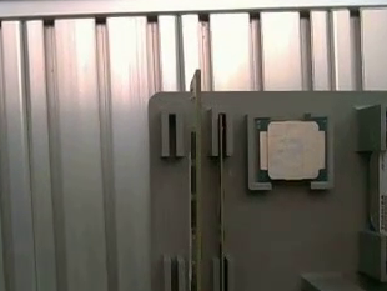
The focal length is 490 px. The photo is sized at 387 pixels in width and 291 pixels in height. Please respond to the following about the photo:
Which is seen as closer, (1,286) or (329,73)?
(1,286)

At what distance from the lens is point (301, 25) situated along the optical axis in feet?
1.32

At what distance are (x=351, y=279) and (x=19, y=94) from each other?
29.4 centimetres

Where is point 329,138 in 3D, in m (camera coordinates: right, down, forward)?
(0.101, -0.005, 0.374)

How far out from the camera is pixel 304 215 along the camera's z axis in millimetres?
380

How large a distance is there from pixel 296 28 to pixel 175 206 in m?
0.17

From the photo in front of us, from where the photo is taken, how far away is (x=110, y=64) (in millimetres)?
382

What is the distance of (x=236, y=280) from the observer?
0.37 m

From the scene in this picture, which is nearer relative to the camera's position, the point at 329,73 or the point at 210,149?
the point at 210,149

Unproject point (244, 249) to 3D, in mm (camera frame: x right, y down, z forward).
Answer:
(38, 80, 375)

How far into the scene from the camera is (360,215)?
0.38 meters

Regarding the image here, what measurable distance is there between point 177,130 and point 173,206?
0.197ft

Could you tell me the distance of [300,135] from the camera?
0.37 metres

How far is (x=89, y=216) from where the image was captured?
0.37m

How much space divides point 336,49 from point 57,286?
11.26 inches

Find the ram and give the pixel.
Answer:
(198,196)

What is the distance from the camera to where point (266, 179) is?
1.209 feet
